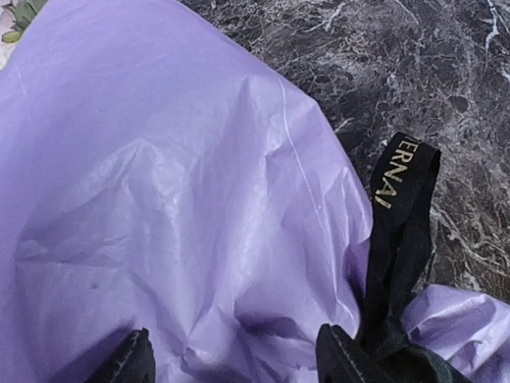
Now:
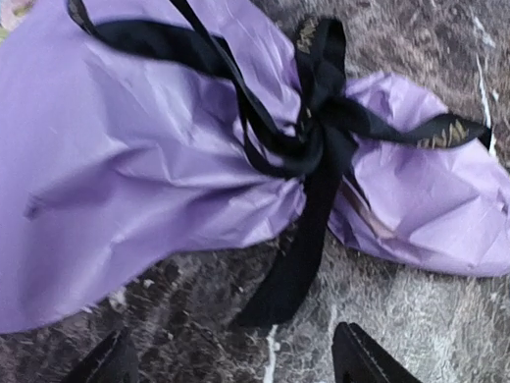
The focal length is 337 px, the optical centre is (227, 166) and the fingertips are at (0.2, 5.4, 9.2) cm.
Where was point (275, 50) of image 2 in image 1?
[344, 223]
